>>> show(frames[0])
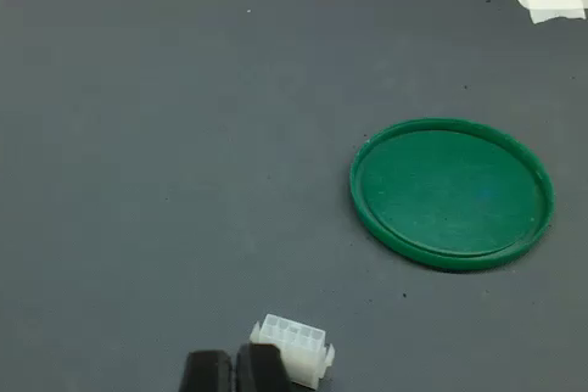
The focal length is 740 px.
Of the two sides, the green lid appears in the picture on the right.
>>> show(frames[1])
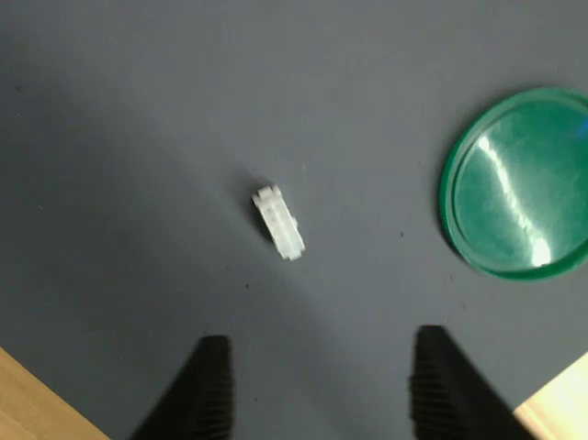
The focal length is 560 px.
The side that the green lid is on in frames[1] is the right.
